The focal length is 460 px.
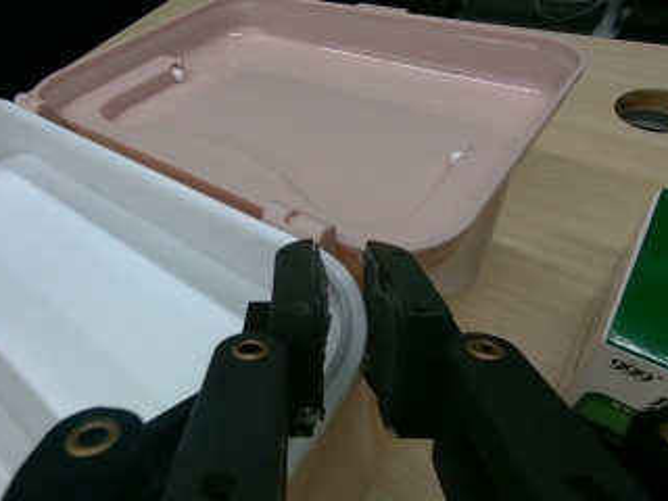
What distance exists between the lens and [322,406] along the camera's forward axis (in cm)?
7.2

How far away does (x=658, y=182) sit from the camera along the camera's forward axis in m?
0.285

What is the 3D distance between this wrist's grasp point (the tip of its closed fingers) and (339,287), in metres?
0.021

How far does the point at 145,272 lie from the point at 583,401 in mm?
170

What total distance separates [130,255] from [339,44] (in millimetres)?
180

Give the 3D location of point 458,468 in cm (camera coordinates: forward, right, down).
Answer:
(6.8, 1.8, 3.2)

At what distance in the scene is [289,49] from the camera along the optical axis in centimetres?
27.9

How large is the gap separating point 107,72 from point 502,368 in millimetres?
254

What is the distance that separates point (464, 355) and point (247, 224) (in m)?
0.061

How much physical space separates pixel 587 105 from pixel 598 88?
2.3 cm

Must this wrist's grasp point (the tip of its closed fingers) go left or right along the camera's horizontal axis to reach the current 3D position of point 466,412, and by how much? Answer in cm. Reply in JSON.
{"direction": "right", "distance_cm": 1.7}

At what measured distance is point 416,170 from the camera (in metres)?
0.187

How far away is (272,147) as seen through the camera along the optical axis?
210 mm

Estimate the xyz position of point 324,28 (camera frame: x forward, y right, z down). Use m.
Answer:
(0.267, -0.006, -0.131)

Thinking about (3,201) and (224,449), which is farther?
(3,201)

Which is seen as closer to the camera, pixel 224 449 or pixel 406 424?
pixel 224 449

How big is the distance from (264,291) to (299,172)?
7.9cm

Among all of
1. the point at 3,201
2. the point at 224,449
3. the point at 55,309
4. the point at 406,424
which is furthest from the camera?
the point at 3,201

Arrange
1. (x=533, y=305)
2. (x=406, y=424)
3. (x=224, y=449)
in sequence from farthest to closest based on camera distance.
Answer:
(x=533, y=305) > (x=406, y=424) > (x=224, y=449)

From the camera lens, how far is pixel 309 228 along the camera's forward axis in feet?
0.341

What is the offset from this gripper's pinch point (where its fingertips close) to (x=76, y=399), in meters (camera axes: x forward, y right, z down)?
(0.001, -0.068, 0.033)

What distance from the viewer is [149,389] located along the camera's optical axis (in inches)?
4.45

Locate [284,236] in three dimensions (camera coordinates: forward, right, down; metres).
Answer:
(0.102, -0.011, -0.003)

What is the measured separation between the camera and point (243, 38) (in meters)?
0.292

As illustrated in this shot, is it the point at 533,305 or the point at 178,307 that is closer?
the point at 178,307

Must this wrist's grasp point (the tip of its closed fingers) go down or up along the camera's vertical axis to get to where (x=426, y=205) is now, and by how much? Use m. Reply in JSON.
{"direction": "up", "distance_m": 0.023}

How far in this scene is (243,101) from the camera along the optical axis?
0.799 ft
